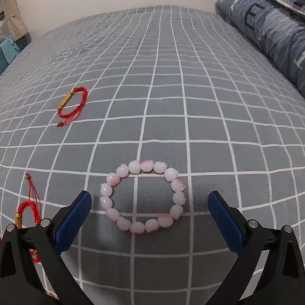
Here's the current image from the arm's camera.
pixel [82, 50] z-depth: 34.1 centimeters
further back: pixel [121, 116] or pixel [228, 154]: pixel [121, 116]
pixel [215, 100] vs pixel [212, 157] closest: pixel [212, 157]
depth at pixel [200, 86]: 20.4 centimeters
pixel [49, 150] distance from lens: 14.9 centimeters
